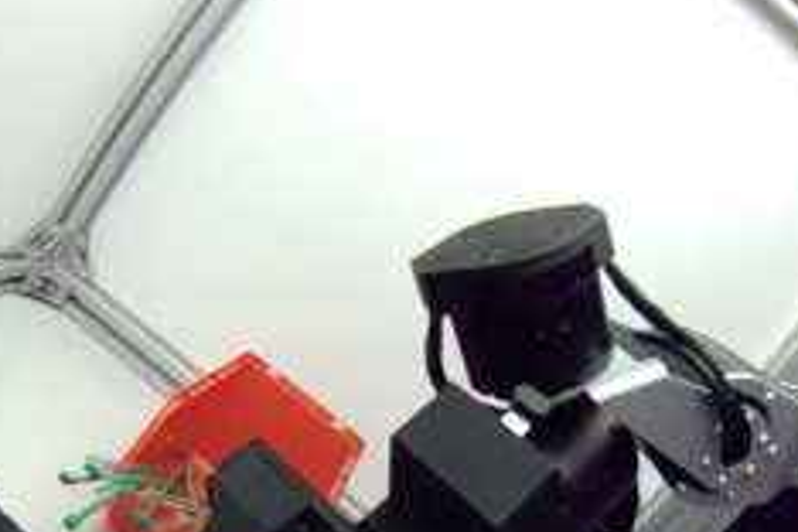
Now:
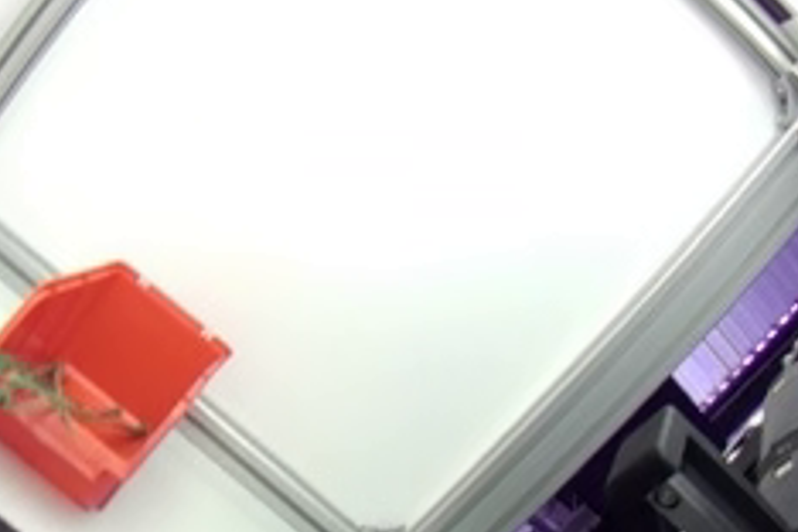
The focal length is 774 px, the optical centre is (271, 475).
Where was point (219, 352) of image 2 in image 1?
[353, 446]
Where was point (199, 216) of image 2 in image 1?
[323, 298]
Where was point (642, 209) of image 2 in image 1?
[768, 279]
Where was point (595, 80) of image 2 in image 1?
[716, 145]
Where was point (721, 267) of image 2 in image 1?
out of view
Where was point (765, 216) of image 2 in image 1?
out of view
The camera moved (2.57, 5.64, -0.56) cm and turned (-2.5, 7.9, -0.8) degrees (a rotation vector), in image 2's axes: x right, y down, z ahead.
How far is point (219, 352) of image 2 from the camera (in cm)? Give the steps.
Same point in image 1: (353, 446)
Lens distortion: small
Corrected for the turn = (353, 446) rotated by (2.5, -7.9, 0.8) degrees = (247, 413)
Parallax in y = 413 - 352 = 61 px
Pixels from centre = 413 - 475 = -62 px
Depth = (focal length * move down - pixels from centre * move ahead) / parallax = (774 * 5.64 - (-62) * (-0.56)) / 61 = (4365.36 - 34.72) / 61 = 4330.64 / 61 = 71.0 cm
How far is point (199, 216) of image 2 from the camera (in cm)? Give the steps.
Same point in image 1: (323, 298)
Lens distortion: too large to triangulate
Estimated depth: about 79.9 cm
